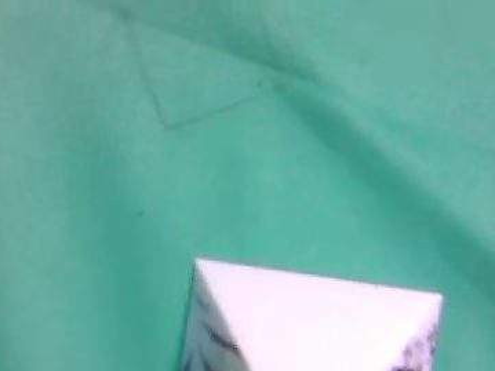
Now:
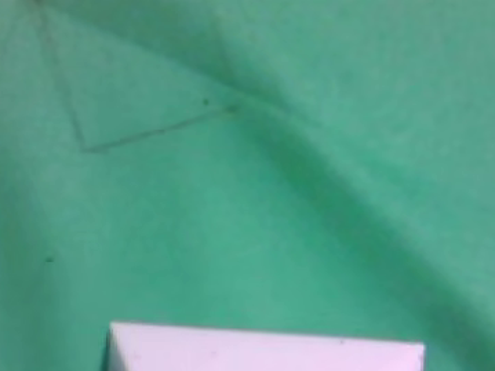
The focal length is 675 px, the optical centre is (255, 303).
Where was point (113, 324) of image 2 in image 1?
[197, 259]
